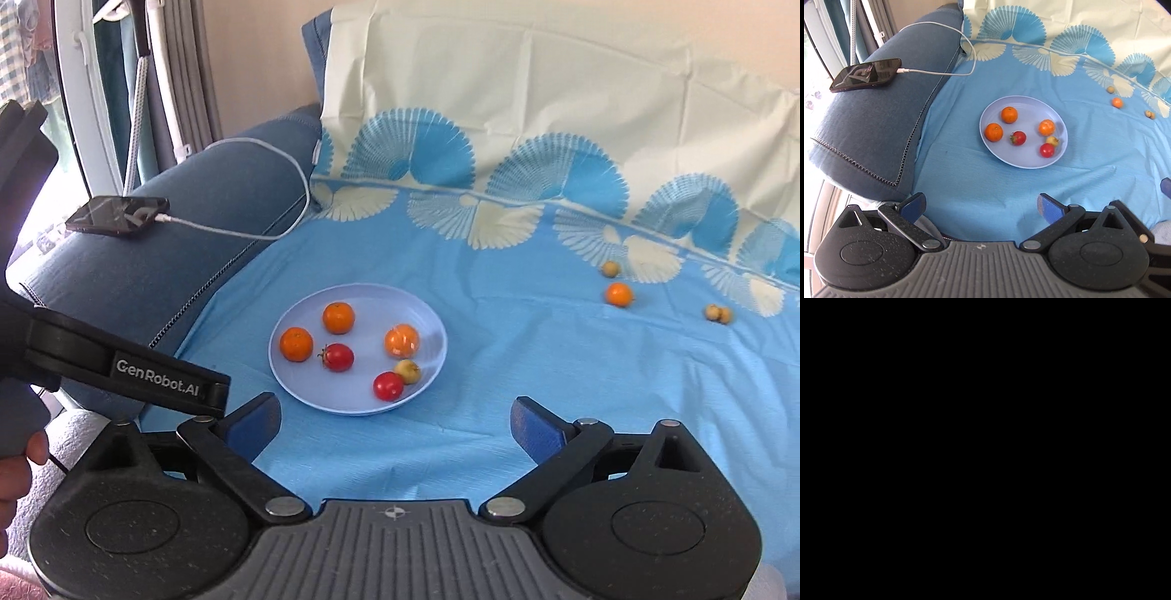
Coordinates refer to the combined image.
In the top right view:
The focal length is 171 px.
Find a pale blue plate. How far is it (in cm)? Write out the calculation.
Location: (1033, 162)
Endpoints: (980, 116), (1066, 148)
Size in pixels = √((1066 - 980)² + (148 - 116)²) = 92 px
Physical size ≈ 19.5 cm
Distance from the camera = focal length · physical size / size in pixels = 171 · 19.5 / 92 = 36.2 cm
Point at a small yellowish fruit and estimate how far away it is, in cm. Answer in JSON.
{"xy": [1052, 140], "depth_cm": 33.7}
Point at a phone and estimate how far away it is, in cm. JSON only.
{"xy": [866, 74], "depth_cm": 24.0}
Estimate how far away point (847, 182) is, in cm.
18.6
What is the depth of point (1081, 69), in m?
0.496
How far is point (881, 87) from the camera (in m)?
0.246
